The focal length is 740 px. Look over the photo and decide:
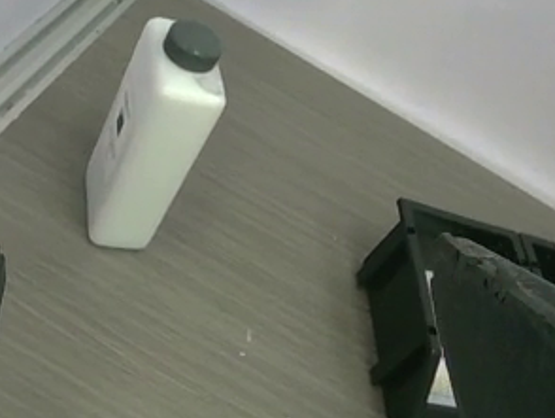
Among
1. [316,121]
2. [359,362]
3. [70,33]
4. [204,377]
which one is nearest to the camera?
[204,377]

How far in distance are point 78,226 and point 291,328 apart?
17.8 cm

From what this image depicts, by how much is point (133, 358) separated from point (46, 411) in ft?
0.226

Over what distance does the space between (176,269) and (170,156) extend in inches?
4.64

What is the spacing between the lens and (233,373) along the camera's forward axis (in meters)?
0.525

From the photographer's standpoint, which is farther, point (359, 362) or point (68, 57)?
point (68, 57)

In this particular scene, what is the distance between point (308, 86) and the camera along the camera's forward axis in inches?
30.89

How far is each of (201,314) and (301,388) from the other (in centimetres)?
8.9

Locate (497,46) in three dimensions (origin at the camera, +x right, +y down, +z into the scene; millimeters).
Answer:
(231, -172, 788)

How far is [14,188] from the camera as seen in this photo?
538mm

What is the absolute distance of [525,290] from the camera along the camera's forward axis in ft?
0.373

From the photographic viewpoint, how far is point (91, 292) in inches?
20.20

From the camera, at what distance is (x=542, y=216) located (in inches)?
32.53

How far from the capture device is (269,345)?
0.554m

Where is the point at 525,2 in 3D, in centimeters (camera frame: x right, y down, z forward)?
(25.0, -20.9, 75.2)

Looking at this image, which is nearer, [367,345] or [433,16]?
[367,345]

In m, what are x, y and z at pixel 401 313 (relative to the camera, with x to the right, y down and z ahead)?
(0.092, 0.077, 0.570)

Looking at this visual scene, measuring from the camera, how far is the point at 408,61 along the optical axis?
2.706 feet

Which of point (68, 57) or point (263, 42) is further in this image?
point (263, 42)

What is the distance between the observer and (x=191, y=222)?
0.594 metres

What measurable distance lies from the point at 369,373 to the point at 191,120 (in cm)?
25.3

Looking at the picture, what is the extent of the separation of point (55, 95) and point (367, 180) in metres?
0.305

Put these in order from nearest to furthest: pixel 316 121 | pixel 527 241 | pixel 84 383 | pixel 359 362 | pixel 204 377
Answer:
pixel 84 383 → pixel 204 377 → pixel 359 362 → pixel 527 241 → pixel 316 121
